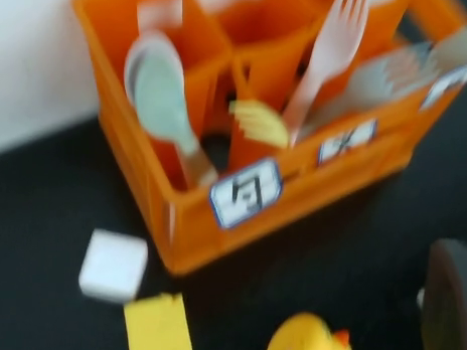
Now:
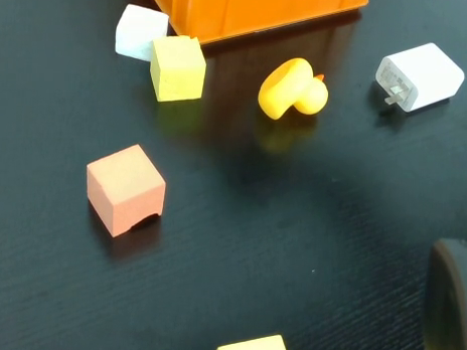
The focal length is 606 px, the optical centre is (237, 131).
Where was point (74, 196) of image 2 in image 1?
out of view
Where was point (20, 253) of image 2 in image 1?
out of view
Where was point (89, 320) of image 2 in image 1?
out of view
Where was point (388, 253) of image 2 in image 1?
out of view
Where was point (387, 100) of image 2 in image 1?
hidden
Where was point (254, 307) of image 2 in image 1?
out of view
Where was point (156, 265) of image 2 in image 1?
out of view
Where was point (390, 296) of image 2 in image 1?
out of view
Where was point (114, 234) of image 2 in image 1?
out of view
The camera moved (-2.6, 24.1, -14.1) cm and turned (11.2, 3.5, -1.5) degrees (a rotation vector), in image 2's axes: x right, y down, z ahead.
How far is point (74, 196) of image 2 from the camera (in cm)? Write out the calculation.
Same point in image 1: out of view, so can't triangulate
Estimated depth ≈ 40.6 cm
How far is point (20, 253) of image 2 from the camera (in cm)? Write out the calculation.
Same point in image 1: out of view, so can't triangulate
Estimated depth ≈ 37.4 cm
